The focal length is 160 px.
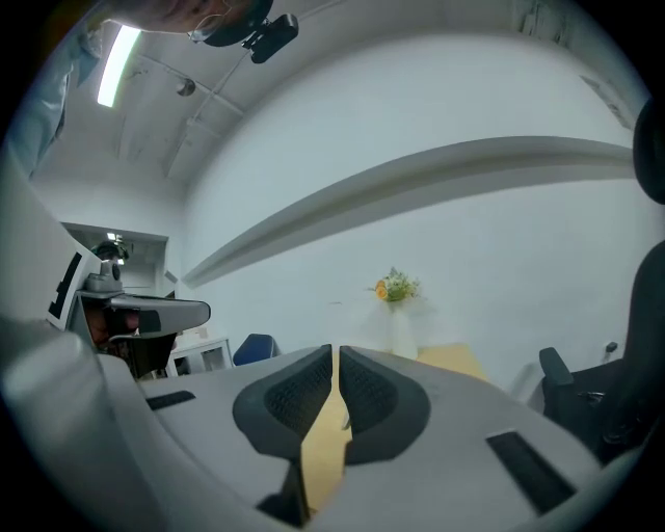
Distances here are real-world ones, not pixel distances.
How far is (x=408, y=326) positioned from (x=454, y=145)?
71.1 centimetres

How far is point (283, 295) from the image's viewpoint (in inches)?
37.07

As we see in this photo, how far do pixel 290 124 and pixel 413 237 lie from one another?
1.056 metres

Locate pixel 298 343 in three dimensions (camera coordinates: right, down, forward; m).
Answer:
(-0.209, 0.463, 0.863)

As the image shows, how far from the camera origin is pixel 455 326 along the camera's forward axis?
0.515 meters

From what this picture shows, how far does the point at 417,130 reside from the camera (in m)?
0.469

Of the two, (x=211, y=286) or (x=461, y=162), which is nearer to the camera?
(x=461, y=162)

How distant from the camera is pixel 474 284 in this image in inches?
19.58

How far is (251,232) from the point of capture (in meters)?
0.934

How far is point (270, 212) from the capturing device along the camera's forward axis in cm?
79.5

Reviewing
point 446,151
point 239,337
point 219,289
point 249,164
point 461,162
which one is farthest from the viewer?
point 219,289

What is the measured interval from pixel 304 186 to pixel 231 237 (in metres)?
0.688

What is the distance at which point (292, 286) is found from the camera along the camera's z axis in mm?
909

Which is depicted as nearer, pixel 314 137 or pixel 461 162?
pixel 461 162

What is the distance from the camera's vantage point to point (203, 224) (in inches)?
53.18

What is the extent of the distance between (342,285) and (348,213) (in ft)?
1.195

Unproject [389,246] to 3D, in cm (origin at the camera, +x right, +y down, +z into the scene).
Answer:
(24.5, -8.3, 67.2)

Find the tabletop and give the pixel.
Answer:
[324,444]
